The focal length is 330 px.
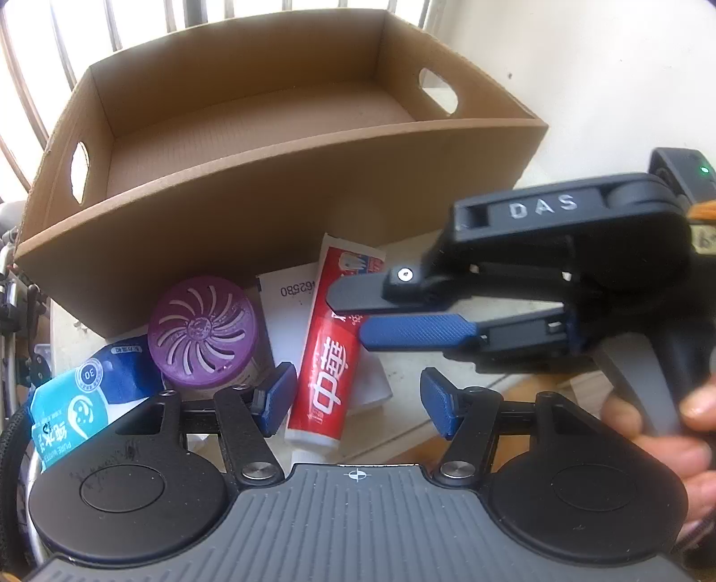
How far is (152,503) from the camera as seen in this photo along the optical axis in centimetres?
4.4

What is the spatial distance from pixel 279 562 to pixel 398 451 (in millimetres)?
178

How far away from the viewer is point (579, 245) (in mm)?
77

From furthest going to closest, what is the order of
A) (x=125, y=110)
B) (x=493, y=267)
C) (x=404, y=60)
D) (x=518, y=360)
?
(x=404, y=60) → (x=125, y=110) → (x=518, y=360) → (x=493, y=267)

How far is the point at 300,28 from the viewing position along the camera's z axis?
0.892 ft

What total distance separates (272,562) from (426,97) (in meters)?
0.409

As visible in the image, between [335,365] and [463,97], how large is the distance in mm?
284

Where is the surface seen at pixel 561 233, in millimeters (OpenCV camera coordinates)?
(54, -16, 75)

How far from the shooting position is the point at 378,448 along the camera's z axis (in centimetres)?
19.8

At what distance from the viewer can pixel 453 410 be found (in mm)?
94

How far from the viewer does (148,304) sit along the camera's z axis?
0.171 meters

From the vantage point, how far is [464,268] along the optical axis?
101 mm

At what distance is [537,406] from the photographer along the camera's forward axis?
0.273ft

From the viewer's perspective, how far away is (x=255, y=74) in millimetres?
305

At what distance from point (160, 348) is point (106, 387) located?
3.9 cm

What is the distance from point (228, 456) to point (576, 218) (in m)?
0.104

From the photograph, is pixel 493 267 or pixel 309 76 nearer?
pixel 493 267

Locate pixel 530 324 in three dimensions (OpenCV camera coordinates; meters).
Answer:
(0.083, 0.015, 0.143)

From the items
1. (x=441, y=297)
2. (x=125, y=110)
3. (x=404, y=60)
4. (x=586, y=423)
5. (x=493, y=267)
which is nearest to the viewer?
(x=586, y=423)

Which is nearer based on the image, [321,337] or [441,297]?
[441,297]

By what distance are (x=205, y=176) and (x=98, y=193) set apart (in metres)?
0.210

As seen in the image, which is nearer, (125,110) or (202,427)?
(202,427)

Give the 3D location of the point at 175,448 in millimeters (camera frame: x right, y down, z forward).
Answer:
(-42, 36, 63)
